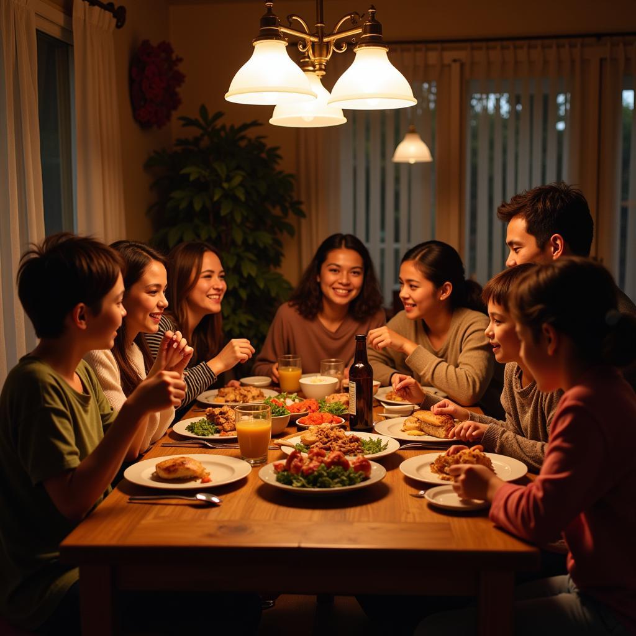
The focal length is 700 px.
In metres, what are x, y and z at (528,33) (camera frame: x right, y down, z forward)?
(1.41, -1.91, 4.69)

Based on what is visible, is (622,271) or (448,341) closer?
(448,341)

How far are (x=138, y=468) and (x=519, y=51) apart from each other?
412 cm

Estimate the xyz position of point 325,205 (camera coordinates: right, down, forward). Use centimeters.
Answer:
(5, -80, 496)

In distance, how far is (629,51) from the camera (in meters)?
4.63

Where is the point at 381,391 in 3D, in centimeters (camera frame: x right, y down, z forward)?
(24, 28, 265)

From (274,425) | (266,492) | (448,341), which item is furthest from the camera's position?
(448,341)

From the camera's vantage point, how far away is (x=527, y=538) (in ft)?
4.27

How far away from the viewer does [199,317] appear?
120 inches

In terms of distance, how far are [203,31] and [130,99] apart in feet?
3.50

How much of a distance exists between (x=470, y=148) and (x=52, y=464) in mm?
4118

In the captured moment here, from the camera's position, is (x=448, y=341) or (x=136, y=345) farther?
(x=448, y=341)

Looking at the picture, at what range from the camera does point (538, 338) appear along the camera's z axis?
1.37 metres

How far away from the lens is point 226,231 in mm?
4379

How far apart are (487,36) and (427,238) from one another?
1402mm

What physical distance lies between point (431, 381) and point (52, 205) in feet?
6.64

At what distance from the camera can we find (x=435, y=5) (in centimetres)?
471

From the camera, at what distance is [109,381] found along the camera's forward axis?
6.49 feet

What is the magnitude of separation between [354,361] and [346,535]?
2.61 ft

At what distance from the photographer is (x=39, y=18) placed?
315 centimetres

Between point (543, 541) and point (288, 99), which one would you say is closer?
point (543, 541)

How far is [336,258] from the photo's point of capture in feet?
10.7

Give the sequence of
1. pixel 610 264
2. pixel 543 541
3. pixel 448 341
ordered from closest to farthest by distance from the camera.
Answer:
pixel 543 541, pixel 448 341, pixel 610 264
